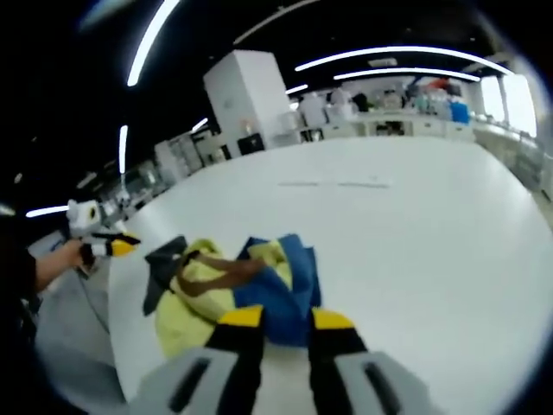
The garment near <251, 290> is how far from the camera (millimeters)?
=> 153 mm
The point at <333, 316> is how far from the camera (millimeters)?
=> 92 mm
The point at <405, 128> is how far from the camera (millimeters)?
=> 3308 mm
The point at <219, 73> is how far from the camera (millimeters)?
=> 2210 mm
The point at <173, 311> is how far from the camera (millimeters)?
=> 187 mm
